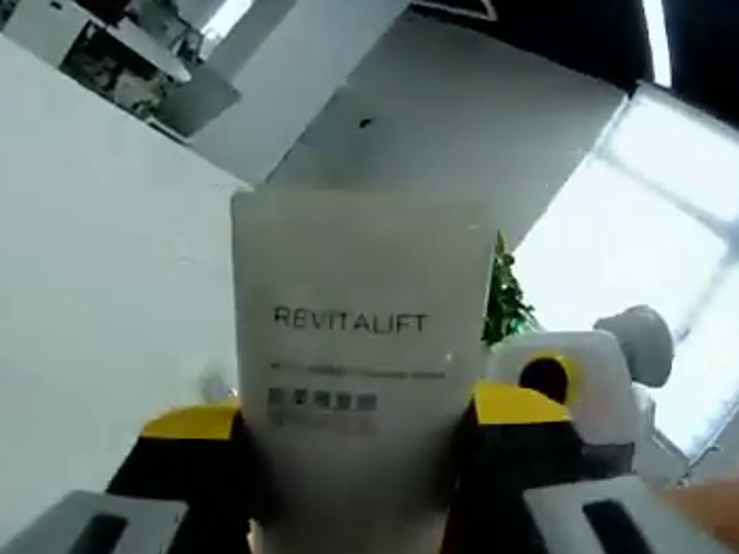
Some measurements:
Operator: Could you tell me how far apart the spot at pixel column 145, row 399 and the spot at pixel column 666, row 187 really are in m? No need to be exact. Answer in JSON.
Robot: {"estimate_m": 2.9}
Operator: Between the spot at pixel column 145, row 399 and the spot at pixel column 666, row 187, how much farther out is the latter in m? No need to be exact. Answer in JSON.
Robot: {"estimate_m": 1.9}
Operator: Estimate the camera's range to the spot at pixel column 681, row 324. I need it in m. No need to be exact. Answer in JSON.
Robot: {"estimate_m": 2.1}
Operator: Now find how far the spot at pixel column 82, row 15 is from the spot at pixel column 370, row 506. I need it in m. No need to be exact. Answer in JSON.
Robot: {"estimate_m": 2.4}
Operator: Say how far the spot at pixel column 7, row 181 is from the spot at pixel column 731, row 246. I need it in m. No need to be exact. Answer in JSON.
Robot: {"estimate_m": 3.0}
